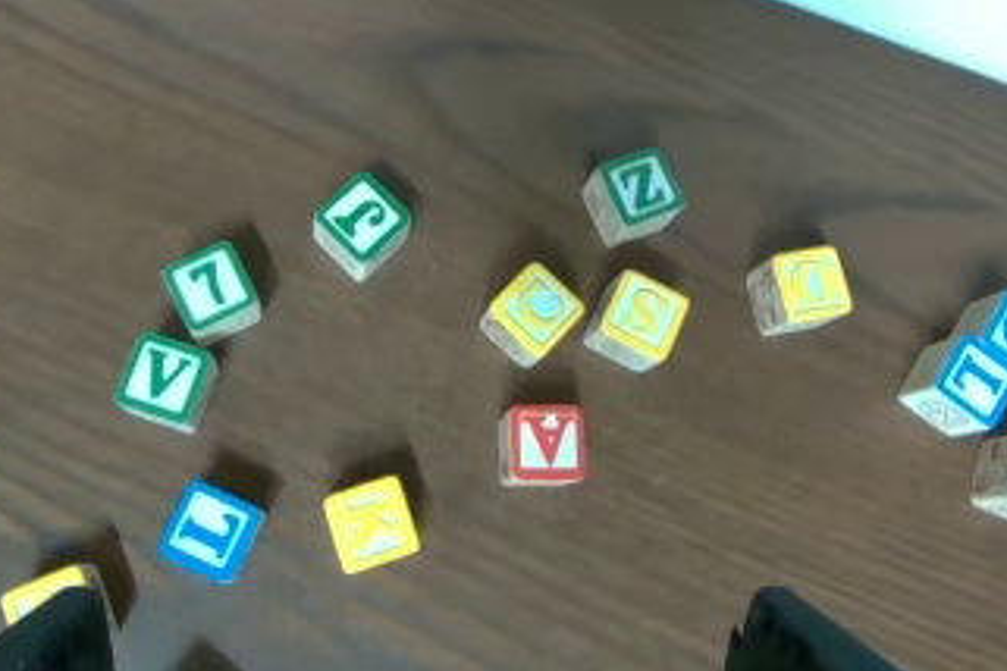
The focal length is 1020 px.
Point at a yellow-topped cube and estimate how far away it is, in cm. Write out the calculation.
Location: (641, 315)
Endpoints: (617, 362), (656, 284)
Apparent span = sqrt((656 - 617)^2 + (362 - 284)^2) = 87 px
Actual span: about 3.6 cm
Depth = focal length * actual span / apparent span = 1020 * 3.6 / 87 = 42.2 cm
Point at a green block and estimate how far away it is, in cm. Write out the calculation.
Location: (167, 377)
Endpoints: (152, 422), (181, 342)
Apparent span = sqrt((181 - 152)^2 + (422 - 342)^2) = 85 px
Actual span: about 3.2 cm
Depth = focal length * actual span / apparent span = 1020 * 3.2 / 85 = 38.4 cm
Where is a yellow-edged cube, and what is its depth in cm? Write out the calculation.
Location: (538, 305)
Endpoints: (501, 345), (563, 283)
Apparent span = sqrt((563 - 501)^2 + (345 - 283)^2) = 88 px
Actual span: about 3.6 cm
Depth = focal length * actual span / apparent span = 1020 * 3.6 / 88 = 41.7 cm
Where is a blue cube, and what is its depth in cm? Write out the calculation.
Location: (214, 522)
Endpoints: (173, 516), (250, 551)
Apparent span = sqrt((250 - 173)^2 + (551 - 516)^2) = 85 px
Actual span: about 3.2 cm
Depth = focal length * actual span / apparent span = 1020 * 3.2 / 85 = 38.4 cm
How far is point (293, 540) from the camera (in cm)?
41.4
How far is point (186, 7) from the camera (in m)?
0.47
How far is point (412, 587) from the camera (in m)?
0.41
